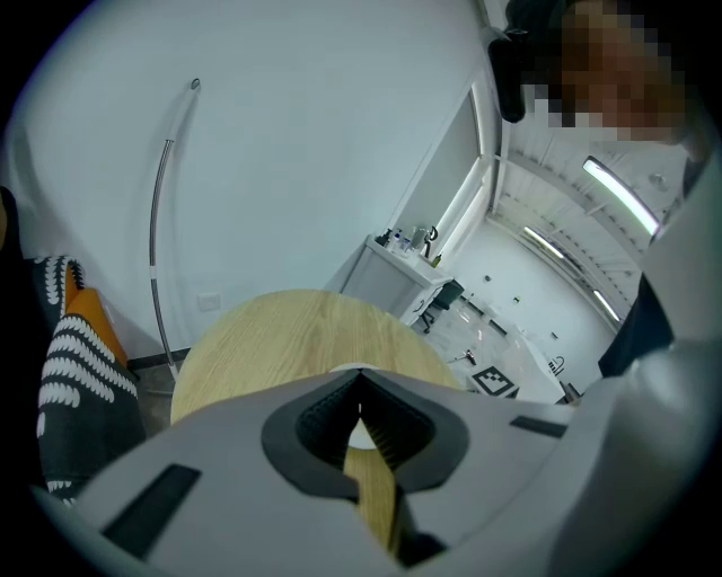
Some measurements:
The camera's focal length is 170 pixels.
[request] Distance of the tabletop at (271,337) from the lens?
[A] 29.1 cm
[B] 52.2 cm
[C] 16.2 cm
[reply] [A]
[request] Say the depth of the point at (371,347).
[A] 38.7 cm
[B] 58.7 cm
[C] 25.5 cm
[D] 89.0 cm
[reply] [A]
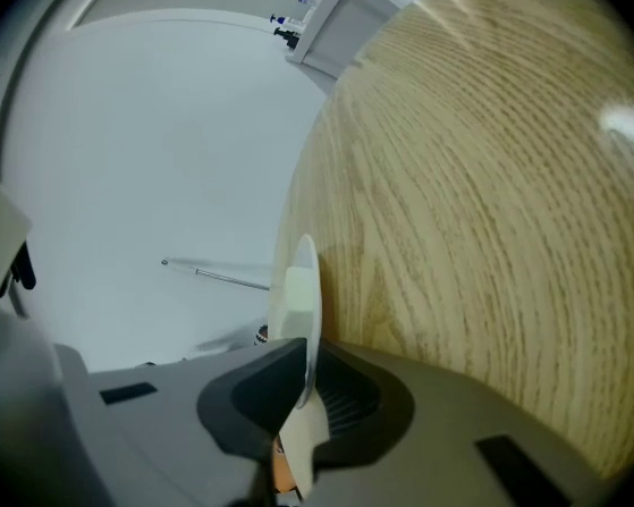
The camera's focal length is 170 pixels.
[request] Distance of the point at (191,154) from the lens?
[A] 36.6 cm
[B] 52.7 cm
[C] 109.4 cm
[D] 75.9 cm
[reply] [B]
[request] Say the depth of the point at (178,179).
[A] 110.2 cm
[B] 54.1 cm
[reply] [B]
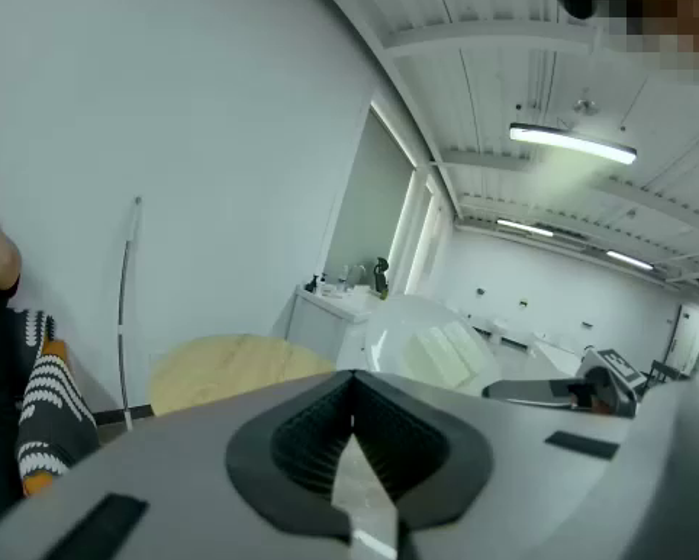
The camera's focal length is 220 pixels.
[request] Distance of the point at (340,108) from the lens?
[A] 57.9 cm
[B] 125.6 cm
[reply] [B]
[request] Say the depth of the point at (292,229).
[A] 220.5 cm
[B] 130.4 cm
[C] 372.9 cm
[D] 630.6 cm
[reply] [B]
